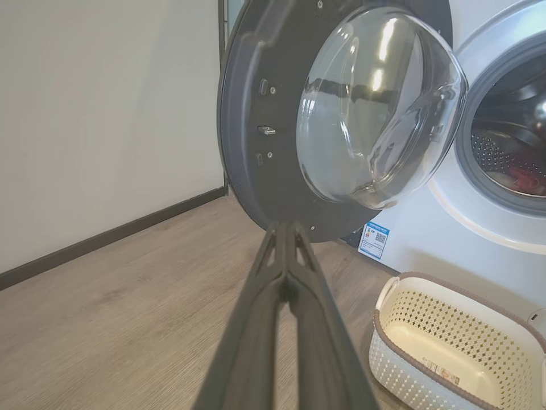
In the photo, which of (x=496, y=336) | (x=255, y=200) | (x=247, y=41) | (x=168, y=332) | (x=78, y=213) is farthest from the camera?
(x=78, y=213)

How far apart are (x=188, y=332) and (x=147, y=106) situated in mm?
652

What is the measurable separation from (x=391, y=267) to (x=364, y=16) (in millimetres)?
687

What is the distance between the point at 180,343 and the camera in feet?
2.15

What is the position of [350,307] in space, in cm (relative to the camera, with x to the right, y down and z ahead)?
(20.1, 26.7, 72.3)

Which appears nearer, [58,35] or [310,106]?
[310,106]

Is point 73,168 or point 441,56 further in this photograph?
point 73,168

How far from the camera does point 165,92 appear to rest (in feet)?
2.87

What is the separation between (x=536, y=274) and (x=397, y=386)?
0.39m

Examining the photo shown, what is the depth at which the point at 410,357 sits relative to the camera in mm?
442

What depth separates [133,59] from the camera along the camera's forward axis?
0.78 meters

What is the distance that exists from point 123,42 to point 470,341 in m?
1.12

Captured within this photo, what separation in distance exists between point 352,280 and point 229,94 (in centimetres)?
66.9

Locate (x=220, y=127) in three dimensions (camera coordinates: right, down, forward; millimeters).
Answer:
(-62, -92, 335)

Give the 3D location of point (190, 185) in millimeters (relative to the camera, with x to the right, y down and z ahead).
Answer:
(-319, -77, 1114)

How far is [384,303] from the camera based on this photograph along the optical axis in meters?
0.56

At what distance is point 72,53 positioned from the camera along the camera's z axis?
0.69 metres

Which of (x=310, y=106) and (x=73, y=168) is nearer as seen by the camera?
(x=310, y=106)

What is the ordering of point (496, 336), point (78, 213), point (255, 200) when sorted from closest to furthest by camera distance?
point (255, 200) → point (496, 336) → point (78, 213)

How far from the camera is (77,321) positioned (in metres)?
0.71

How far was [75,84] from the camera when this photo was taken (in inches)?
28.31

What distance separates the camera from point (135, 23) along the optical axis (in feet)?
2.41

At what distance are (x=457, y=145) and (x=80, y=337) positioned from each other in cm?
95.6
